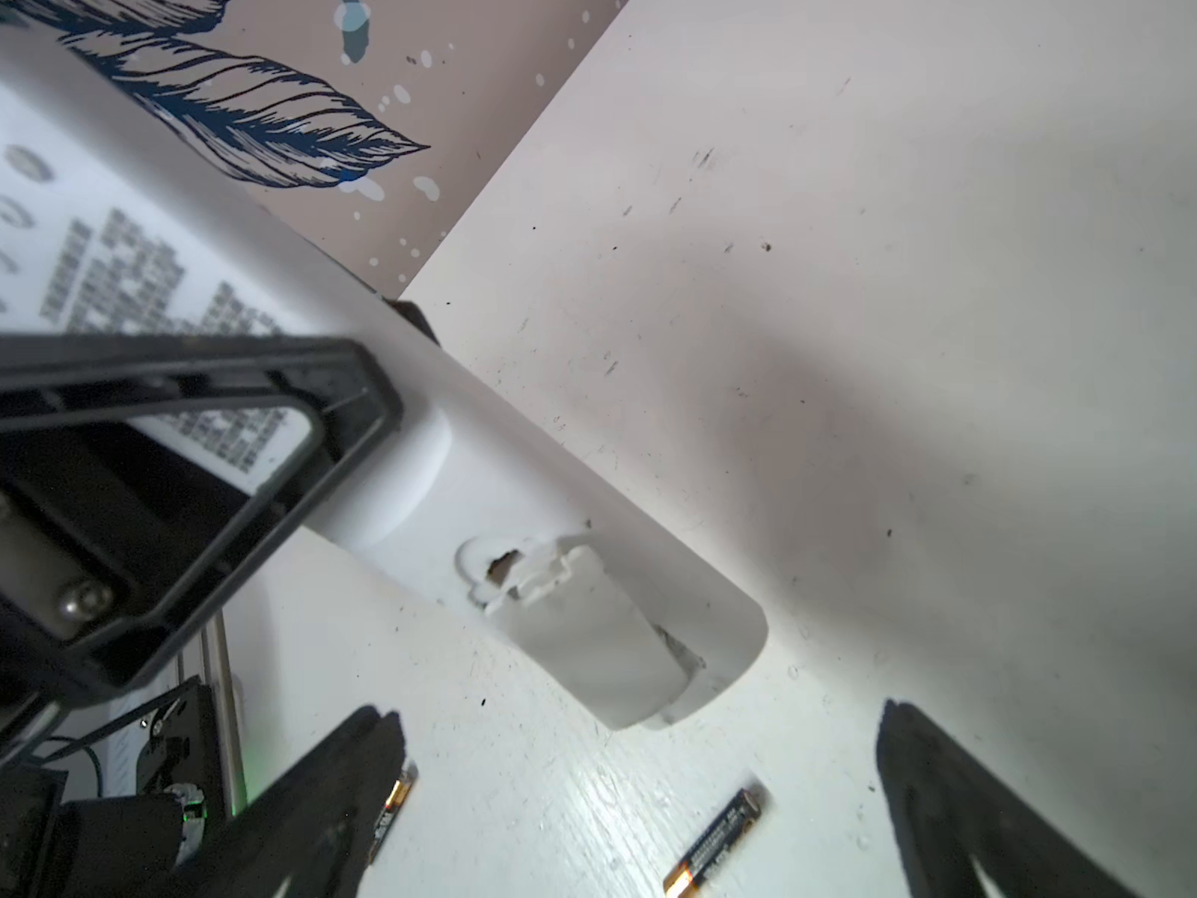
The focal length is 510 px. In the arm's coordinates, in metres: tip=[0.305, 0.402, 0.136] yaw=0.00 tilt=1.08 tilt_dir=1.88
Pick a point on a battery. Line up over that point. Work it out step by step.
Battery: pixel (741, 812)
Where the gripper would land: (792, 741)
Error right in the picture ≈ -0.021 m
Error up in the picture ≈ -0.020 m
Picture right, in the arm's axes = (cos(yaw), sin(yaw)) = (cos(0.00), sin(0.00)) = (1.000, 0.000)
Picture up, in the arm's axes = (-sin(yaw), cos(yaw)) = (0.000, 1.000)
Move = error right × picture right + error up × picture up = -0.021 × (1.000, 0.000) + (-0.020) × (0.000, 1.000) = (-0.021, -0.020) m
Goal = tip + move = (0.305, 0.402) + (-0.021, -0.020) = (0.284, 0.382) m
Length of the move = √((-0.021)² + (-0.020)²) = 0.029 m
Lined up to begin with (within 0.02 m)? 0.029 ≥ 0.02, so no
